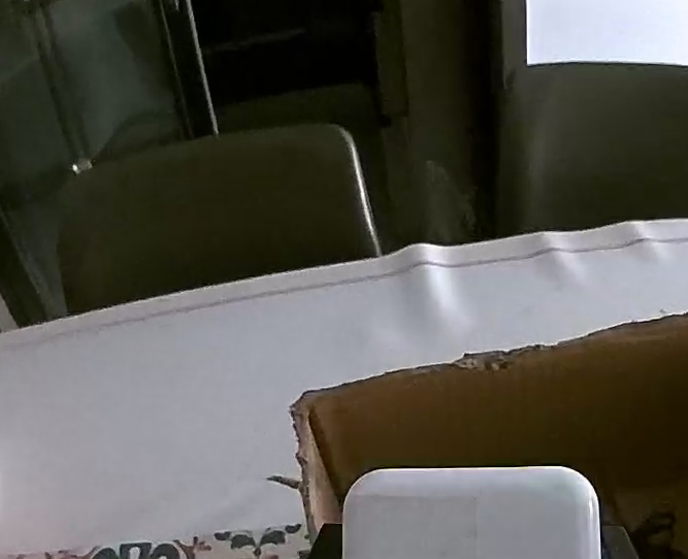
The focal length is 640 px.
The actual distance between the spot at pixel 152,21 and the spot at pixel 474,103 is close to 0.842 metres.
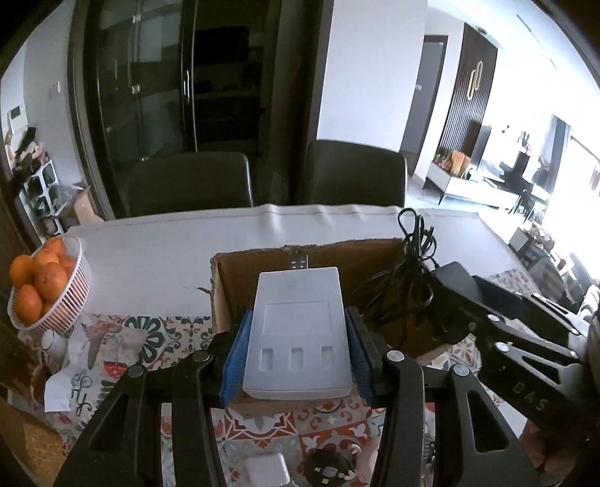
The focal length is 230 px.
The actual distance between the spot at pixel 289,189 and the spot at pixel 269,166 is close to 0.241 metres.
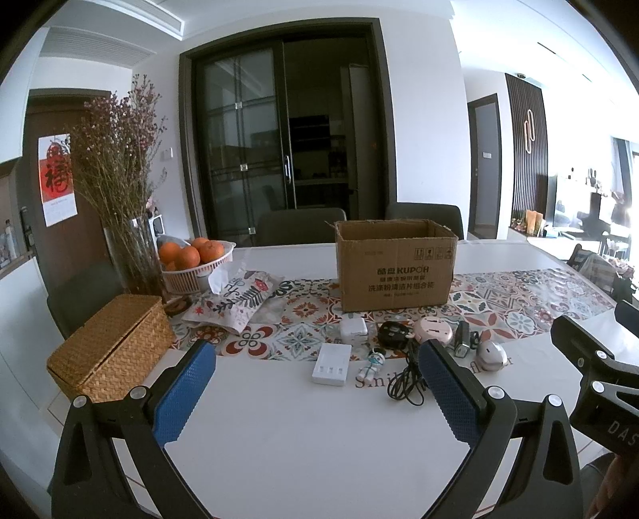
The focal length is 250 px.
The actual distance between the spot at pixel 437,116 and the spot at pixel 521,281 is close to 1.383 metres.
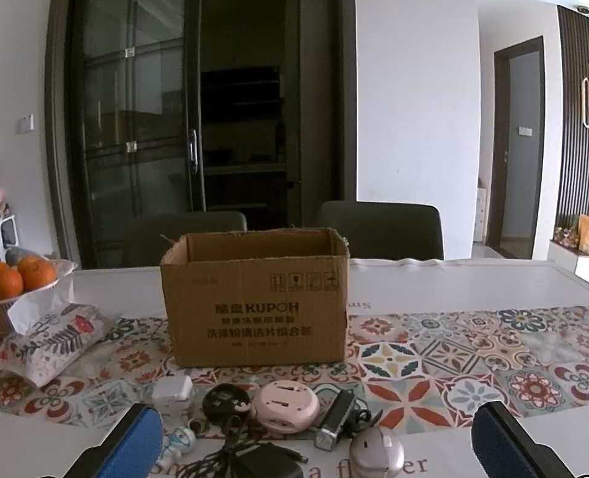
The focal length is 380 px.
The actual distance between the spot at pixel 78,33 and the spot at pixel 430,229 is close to 2.021 metres.
